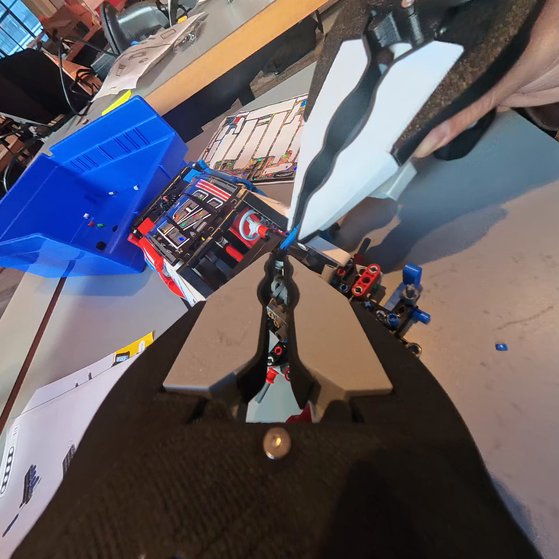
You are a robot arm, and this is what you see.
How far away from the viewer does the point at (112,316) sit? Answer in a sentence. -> Along the camera's viewing axis, the point at (112,316) is 28.4cm out.
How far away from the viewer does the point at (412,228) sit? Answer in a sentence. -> Along the camera's viewing axis, the point at (412,228) is 17.3cm out.
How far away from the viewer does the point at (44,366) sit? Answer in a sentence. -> Along the camera's viewing axis, the point at (44,366) is 29.7cm out.
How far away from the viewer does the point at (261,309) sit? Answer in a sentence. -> Along the camera's viewing axis, the point at (261,309) is 9.0cm out.
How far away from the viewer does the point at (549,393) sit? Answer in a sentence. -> Along the camera's viewing axis, the point at (549,393) is 10.9cm out.
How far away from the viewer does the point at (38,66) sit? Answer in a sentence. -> Along the camera's viewing axis, the point at (38,66) is 62.6cm out.
